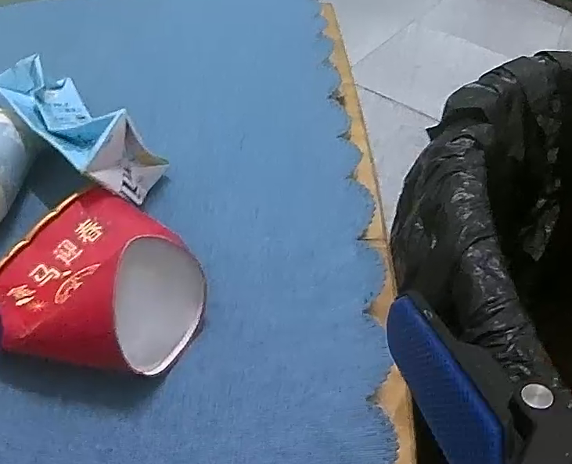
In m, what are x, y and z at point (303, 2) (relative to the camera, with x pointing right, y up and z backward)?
(0.020, 0.191, -0.373)

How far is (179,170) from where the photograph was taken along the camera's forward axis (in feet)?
0.810

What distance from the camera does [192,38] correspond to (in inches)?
13.45

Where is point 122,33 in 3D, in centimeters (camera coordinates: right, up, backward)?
(-13.1, 16.1, -35.2)

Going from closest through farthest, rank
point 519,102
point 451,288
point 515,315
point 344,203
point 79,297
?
point 79,297 < point 515,315 < point 451,288 < point 344,203 < point 519,102

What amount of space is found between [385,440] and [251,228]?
112mm

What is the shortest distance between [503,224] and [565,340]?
20.1 centimetres

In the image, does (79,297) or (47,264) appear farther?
(47,264)

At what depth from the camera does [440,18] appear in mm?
1505

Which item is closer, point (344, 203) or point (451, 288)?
point (451, 288)

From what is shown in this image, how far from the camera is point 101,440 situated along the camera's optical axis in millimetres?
155

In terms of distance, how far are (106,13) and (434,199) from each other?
0.336 meters

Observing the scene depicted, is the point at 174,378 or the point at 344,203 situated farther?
the point at 344,203

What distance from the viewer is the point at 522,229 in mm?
321

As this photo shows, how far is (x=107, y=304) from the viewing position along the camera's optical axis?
0.142 m

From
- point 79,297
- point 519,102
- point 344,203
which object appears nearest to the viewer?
point 79,297

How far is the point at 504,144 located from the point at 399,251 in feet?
0.286

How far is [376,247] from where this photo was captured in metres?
0.211

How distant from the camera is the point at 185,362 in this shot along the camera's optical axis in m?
0.178

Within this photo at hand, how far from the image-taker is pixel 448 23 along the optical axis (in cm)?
147.6

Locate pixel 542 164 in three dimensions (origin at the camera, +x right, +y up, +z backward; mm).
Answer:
(178, 39, -295)

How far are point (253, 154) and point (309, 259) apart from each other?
0.075 meters
